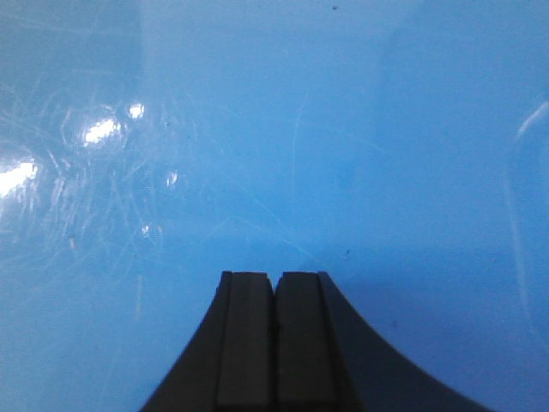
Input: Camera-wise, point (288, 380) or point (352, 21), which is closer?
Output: point (288, 380)
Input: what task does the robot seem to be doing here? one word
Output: Unclear
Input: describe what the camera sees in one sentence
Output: A glossy, scratched blue surface with bright light reflections fills the view, with two dark gripper fingers at the bottom.
